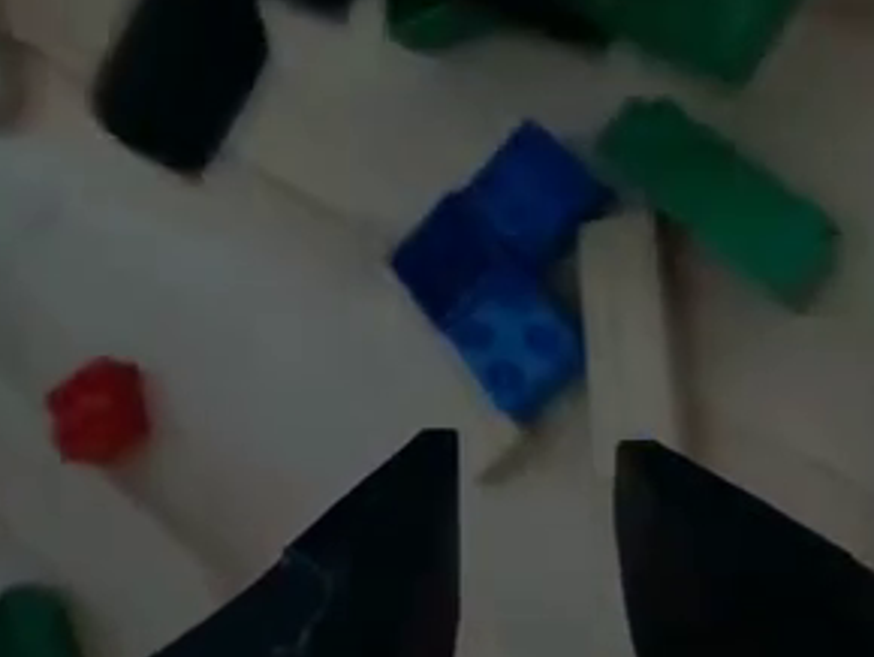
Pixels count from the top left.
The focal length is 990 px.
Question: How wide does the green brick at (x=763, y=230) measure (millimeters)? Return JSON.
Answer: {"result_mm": 23}

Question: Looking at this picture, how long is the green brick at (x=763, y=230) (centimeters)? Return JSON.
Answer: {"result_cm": 6.9}

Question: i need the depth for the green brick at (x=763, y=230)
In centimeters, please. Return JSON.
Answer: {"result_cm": 24.1}

